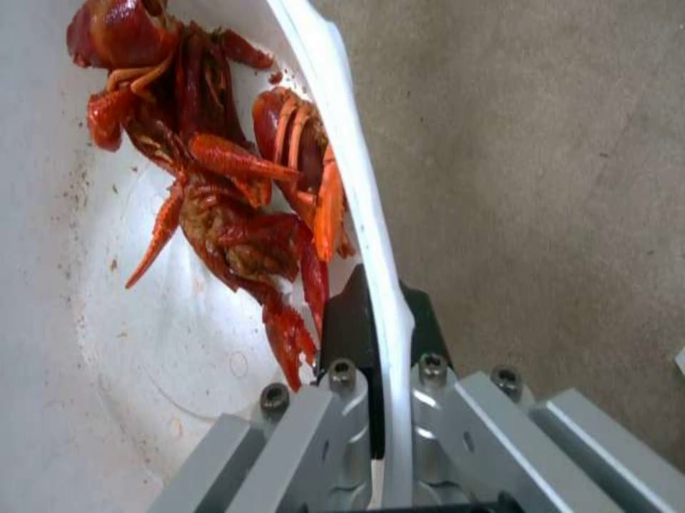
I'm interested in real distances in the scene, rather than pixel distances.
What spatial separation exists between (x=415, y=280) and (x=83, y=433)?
2.142 feet

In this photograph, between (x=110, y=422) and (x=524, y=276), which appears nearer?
(x=110, y=422)

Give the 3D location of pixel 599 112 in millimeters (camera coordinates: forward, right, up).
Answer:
(593, 444, 191)

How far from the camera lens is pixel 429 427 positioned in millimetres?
95

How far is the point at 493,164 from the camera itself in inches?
26.49

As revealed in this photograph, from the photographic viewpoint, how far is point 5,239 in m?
0.18

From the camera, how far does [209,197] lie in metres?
0.17

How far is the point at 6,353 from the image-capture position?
18.4cm

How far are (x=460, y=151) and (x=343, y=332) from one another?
0.65 m

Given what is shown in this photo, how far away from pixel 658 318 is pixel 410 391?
744 millimetres

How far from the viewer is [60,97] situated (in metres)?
0.18

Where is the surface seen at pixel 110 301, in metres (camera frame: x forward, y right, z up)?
(0.213, -0.144, -0.020)

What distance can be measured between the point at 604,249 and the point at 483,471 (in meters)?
0.71

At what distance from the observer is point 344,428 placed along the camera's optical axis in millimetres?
90

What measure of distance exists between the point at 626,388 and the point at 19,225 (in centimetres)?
86.9

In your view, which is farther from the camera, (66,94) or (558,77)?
(558,77)

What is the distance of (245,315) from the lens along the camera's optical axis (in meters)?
0.20

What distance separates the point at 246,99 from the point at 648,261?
726mm

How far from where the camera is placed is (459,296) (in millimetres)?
746

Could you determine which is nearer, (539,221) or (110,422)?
(110,422)

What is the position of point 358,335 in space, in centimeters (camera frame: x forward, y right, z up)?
(11.0, 0.5, -1.8)
